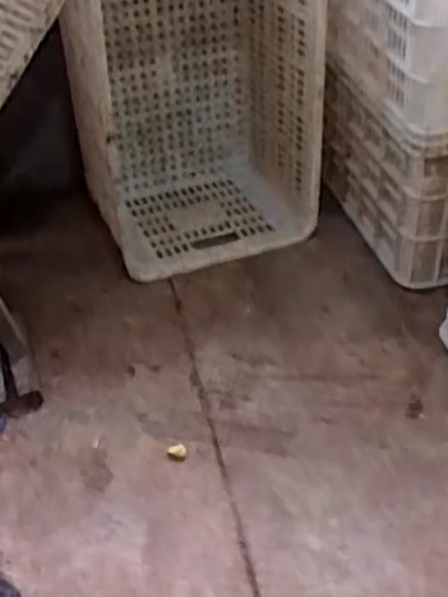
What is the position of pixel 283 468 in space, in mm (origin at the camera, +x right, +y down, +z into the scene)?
(79, 228, 1074)

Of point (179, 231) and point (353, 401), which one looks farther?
point (179, 231)

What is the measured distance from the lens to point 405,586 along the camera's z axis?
89.4 cm

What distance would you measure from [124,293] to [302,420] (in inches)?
17.14

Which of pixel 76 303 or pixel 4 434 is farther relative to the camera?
pixel 76 303

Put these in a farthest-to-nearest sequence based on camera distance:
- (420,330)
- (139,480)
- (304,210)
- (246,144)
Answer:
(246,144), (304,210), (420,330), (139,480)

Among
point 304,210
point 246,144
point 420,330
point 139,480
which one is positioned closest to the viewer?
point 139,480

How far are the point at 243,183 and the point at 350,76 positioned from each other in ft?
1.158

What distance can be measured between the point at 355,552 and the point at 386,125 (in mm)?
654

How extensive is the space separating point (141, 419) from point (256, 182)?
2.098 ft

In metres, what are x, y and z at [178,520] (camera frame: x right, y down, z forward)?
(-0.057, 0.277, 0.997)

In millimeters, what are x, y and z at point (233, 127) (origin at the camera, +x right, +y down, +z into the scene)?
(20, -334, 1609)

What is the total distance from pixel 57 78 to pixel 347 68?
0.524m

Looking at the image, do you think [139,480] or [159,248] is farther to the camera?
[159,248]

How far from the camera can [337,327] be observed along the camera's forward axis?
1281 mm

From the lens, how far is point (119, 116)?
153.3 cm

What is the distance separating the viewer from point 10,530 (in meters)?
1.001

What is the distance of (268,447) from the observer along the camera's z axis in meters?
1.099

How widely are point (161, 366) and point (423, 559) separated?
1.609ft

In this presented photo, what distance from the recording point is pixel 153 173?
63.15 inches

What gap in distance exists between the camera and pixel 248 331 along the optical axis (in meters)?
1.287

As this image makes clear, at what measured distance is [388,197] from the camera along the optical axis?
1.337m

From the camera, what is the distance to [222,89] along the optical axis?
1571 mm
